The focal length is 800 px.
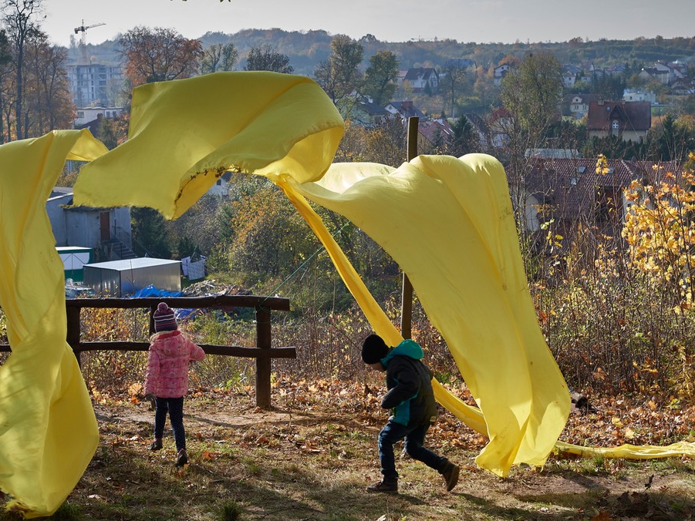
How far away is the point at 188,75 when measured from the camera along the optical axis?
5140cm

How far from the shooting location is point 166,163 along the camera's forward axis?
5523mm

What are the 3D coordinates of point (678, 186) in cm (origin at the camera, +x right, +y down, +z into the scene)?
(456, -102, 1126)

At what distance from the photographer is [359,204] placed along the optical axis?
19.0 ft

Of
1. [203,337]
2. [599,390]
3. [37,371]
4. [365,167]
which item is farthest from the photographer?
[203,337]

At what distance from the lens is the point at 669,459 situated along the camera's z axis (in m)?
7.08

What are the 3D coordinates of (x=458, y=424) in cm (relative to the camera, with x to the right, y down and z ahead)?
(116, 172, 844)

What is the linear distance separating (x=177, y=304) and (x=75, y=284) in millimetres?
27180

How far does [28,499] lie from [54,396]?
0.78m

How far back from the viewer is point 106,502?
574 cm

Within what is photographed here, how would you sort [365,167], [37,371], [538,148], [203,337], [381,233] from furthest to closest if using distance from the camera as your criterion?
[538,148] → [203,337] → [365,167] → [381,233] → [37,371]

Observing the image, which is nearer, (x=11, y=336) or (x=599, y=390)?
(x=11, y=336)

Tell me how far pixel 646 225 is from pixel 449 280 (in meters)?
6.70

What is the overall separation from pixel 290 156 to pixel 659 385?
5983mm

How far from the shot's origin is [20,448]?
463cm

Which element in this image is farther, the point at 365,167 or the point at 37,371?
the point at 365,167

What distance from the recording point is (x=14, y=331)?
554cm

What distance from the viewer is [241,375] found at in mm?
12740

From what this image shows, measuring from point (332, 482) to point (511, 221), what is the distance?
99.5 inches

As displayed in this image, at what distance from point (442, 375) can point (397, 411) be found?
503 cm

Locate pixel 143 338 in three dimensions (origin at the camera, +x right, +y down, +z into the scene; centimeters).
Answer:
(-358, 138, 1385)

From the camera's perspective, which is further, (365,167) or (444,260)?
(365,167)

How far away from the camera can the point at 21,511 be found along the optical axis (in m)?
5.04
